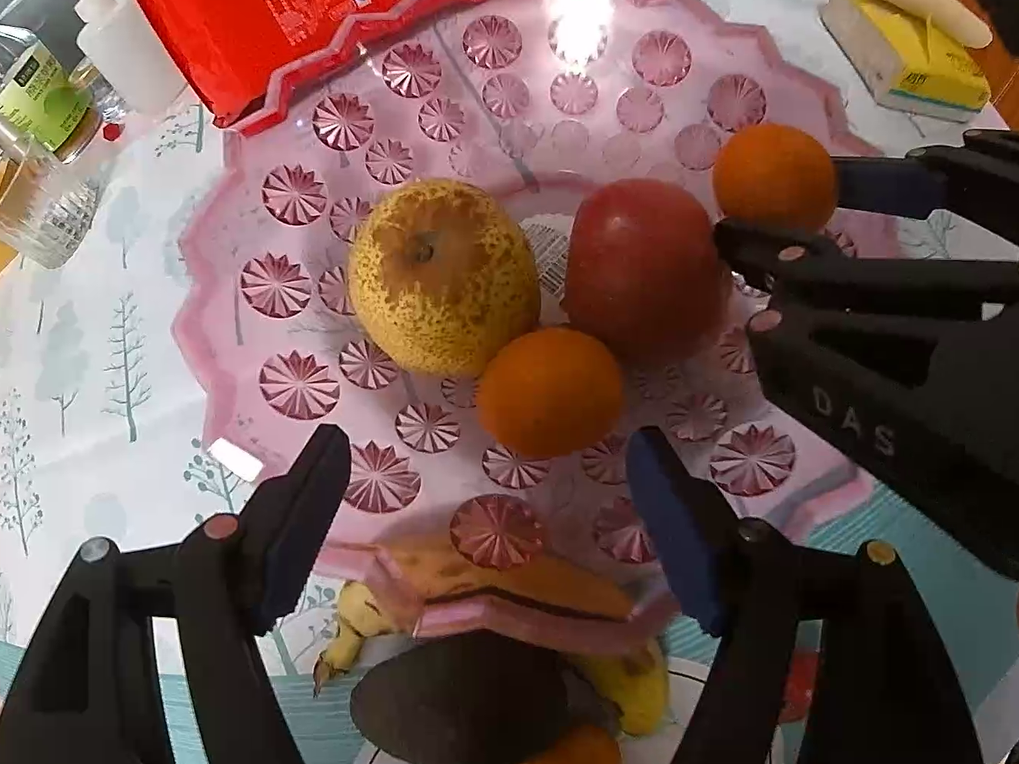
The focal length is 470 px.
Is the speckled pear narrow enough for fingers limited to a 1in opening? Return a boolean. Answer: False
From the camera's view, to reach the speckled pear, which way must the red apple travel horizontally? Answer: left
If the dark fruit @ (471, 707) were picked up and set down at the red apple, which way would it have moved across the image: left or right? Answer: right
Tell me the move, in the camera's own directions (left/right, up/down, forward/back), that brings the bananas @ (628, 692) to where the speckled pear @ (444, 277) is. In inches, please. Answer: 2.5 to the left, then 5.7 up, then 1.0 forward
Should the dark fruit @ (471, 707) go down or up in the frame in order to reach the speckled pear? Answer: up
